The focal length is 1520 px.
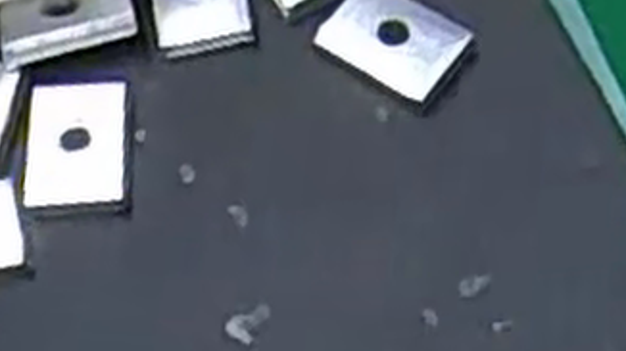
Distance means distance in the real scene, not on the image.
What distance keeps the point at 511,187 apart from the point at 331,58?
4.8 cm

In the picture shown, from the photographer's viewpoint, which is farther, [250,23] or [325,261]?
[250,23]

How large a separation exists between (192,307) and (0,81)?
6.6 centimetres

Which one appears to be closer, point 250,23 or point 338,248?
point 338,248

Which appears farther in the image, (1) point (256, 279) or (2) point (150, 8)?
(2) point (150, 8)

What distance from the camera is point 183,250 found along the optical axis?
29.6 centimetres

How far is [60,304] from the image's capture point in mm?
294

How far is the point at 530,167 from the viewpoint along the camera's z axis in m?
0.296

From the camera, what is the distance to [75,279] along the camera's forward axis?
0.972ft

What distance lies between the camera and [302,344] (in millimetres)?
285

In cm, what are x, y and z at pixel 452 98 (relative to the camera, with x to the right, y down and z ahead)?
(2.8, -1.6, 30.8)

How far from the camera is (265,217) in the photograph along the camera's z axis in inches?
11.70

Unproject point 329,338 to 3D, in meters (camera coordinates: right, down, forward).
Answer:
(0.003, 0.031, 0.285)

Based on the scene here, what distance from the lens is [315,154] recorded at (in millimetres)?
303

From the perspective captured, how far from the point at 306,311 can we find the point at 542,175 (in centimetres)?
5.3

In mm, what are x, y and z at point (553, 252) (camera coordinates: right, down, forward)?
(46, 15, 288)

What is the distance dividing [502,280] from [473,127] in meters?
0.035

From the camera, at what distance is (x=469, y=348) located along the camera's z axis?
11.04 inches

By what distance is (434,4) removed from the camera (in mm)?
313

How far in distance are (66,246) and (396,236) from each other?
65 millimetres

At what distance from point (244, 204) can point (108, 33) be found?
4.9 centimetres
